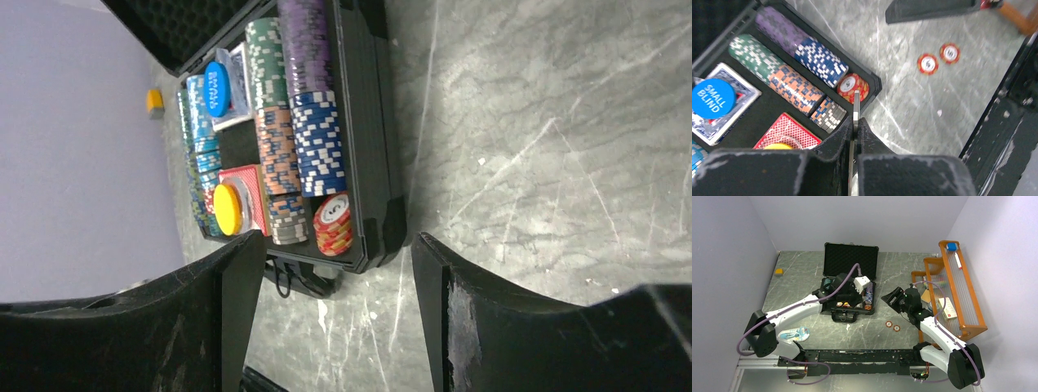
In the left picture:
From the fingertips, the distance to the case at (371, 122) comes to 4.4 in.
